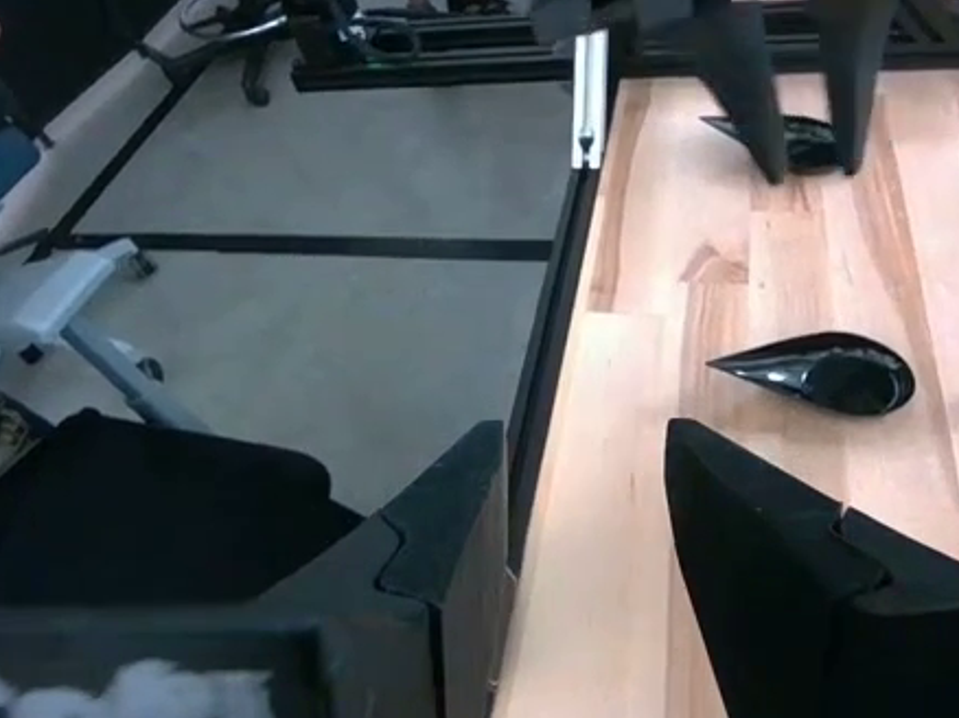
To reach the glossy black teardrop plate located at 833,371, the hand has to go right.
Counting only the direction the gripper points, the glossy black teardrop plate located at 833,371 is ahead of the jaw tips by 21.4 cm.
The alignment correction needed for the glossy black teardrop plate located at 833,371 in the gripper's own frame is 12.8 cm right and 7.7 cm down.
